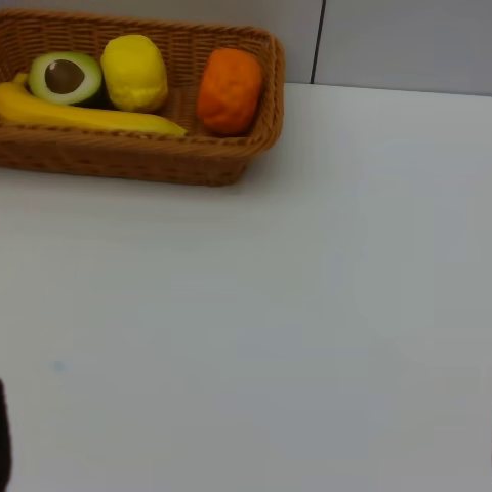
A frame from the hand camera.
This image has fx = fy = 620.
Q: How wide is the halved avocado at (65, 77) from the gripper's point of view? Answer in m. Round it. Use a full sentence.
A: A grasp on the halved avocado at (65, 77) requires a jaw opening of about 0.07 metres.
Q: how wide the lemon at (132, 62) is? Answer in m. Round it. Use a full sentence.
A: A grasp on the lemon at (132, 62) requires a jaw opening of about 0.05 metres.
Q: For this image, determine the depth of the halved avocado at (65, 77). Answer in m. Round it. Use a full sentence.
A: The camera depth at the halved avocado at (65, 77) is 0.56 metres.
